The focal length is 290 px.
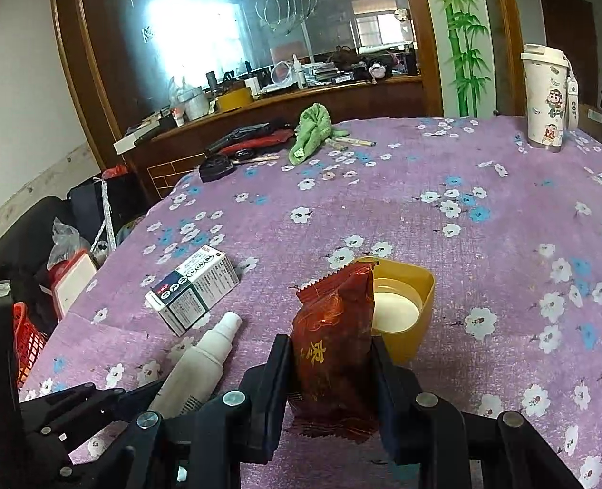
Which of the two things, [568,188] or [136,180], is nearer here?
[568,188]

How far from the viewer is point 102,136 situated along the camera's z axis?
118.5cm

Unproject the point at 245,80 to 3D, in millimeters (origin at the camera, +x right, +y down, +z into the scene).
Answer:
(-196, -555, 864)

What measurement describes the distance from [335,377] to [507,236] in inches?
8.83

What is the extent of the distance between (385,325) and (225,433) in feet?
0.432

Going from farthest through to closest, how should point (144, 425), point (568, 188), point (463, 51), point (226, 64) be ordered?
point (226, 64) > point (463, 51) > point (568, 188) > point (144, 425)

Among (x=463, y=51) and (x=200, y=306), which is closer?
(x=200, y=306)

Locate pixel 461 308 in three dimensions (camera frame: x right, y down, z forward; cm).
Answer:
(11.1, 4.4, 17.7)

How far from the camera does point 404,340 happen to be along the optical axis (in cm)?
14.8

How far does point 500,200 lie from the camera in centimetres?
26.7

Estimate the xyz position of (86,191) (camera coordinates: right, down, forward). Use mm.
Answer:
(-898, -236, 962)

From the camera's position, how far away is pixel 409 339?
0.149 metres

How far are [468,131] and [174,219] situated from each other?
0.545m

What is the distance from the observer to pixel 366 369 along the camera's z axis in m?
0.099

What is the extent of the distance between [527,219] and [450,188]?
0.102 meters

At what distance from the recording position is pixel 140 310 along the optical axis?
10.62 inches

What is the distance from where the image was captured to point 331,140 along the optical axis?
1.751 ft

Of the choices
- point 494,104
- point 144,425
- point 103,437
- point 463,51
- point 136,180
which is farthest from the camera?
point 136,180

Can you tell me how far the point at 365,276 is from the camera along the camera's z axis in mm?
117

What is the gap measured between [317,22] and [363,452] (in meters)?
1.022

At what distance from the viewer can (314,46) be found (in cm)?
78.6

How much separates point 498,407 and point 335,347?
110 mm

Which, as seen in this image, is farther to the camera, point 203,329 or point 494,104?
point 494,104
